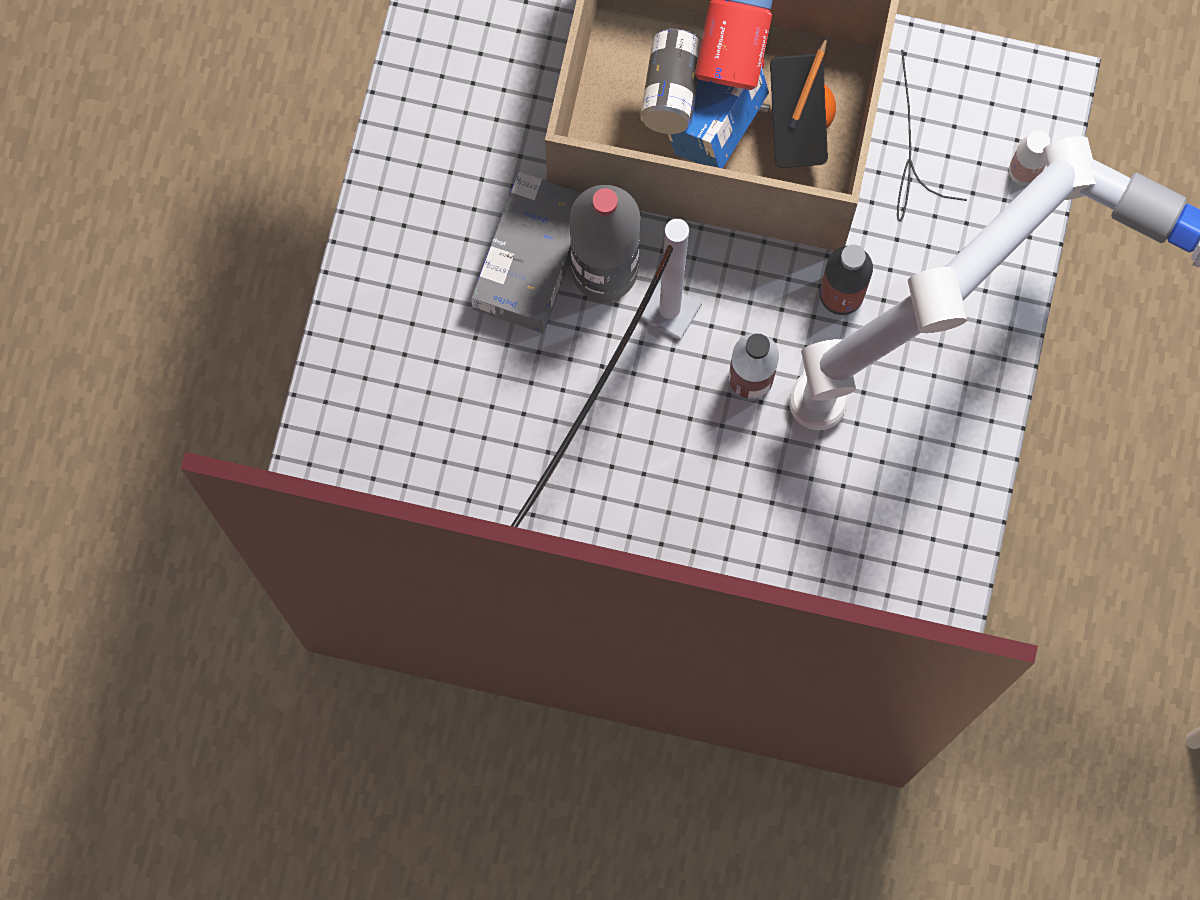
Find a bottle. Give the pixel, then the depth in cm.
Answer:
[604, 242], 359.1 cm

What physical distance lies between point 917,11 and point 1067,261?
49.5cm

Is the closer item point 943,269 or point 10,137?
point 943,269

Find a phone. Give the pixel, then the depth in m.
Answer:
[811,119], 3.794 m

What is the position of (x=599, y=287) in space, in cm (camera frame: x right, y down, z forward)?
(-0.1, -21.1, 376.6)

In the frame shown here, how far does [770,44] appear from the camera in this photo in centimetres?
390.4

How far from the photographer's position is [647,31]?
3.908m

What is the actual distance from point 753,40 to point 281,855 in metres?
1.630

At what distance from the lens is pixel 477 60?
3.902 metres

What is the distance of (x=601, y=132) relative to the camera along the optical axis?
3878mm

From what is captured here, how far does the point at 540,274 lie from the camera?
377.8cm

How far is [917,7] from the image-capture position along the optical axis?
15.985 ft

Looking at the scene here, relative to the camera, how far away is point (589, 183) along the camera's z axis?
3788mm

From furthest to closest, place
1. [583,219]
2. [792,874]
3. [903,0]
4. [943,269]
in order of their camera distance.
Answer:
[903,0]
[792,874]
[583,219]
[943,269]

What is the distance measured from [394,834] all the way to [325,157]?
112.4 centimetres

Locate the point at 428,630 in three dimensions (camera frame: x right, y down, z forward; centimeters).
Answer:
(-24.1, 25.3, 407.5)

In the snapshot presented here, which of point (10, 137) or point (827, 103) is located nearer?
point (827, 103)

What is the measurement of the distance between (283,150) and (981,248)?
1725 millimetres

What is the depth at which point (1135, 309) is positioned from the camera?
4.762m
